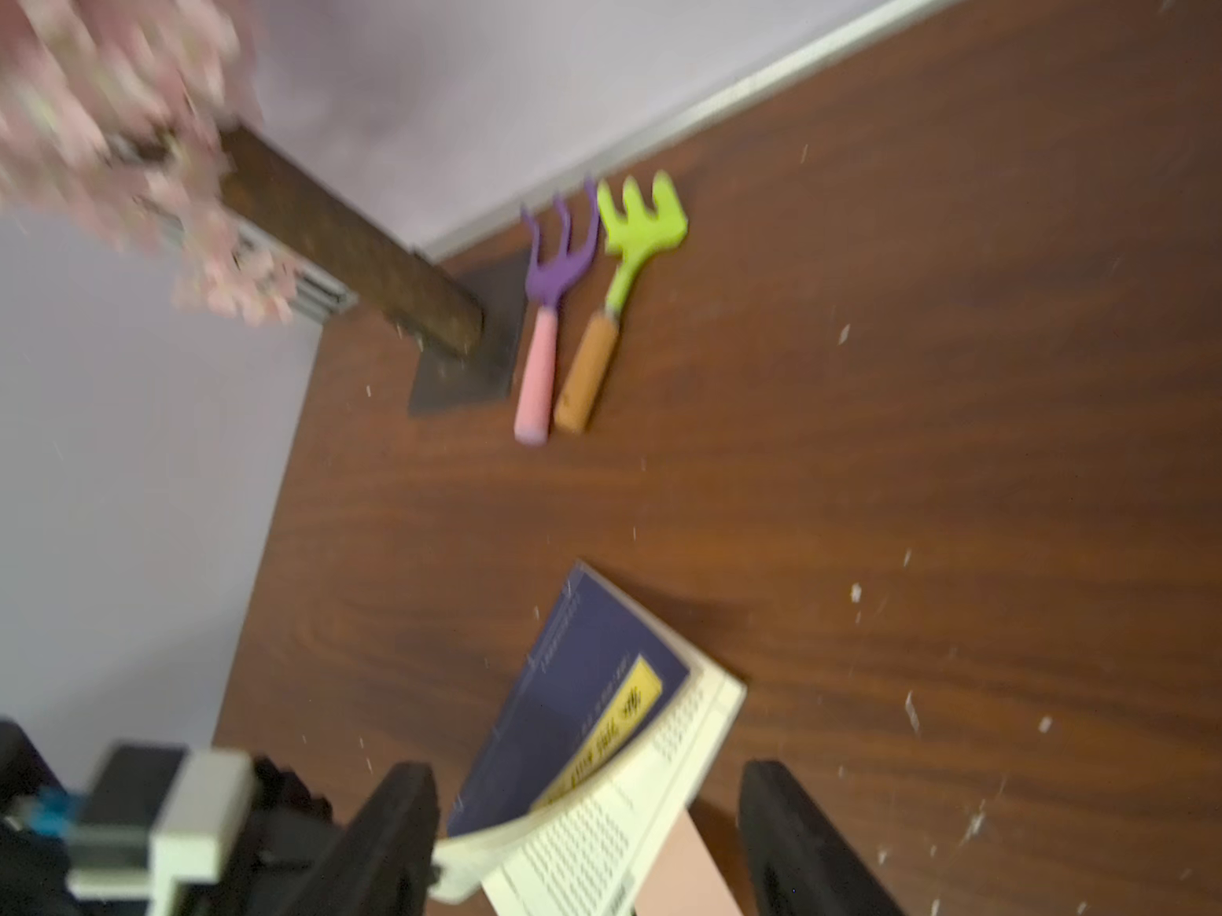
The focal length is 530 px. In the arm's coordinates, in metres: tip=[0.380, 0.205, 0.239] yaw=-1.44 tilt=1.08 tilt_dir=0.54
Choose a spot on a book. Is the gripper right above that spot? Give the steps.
Book: at (576, 694)
Going straight down, the gripper lands at: (826, 775)
Offset right in the image ≈ -0.136 m
Offset up in the image ≈ 0.039 m
Image right, in the arm's axes = (cos(yaw), sin(yaw)) = (cos(-1.44), sin(-1.44)) = (0.130, -0.991)
Image up, in the arm's axes = (-sin(yaw), cos(yaw)) = (0.991, 0.130)
Move = offset right × image right + offset up × image up = -0.136 × (0.130, -0.991) + 0.039 × (0.991, 0.130) = (0.021, 0.140) m
Goal = tip + move = (0.380, 0.205) + (0.021, 0.140) = (0.401, 0.345) m
Length of the move = √(0.021² + 0.140²) = 0.142 m
Lined up (within 0.02 m)? 0.142 ≥ 0.02, so no
